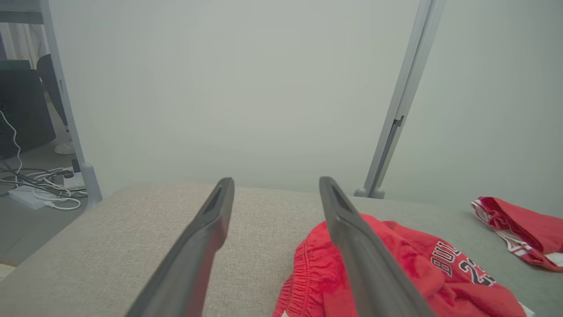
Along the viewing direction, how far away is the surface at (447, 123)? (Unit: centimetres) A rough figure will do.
65
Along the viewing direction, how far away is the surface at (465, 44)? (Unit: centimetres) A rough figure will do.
56
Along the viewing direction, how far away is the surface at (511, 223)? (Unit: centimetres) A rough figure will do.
35
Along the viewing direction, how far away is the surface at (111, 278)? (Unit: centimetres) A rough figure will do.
23
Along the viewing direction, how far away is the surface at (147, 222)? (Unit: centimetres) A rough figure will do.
32
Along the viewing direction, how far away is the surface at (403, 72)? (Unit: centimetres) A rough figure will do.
59
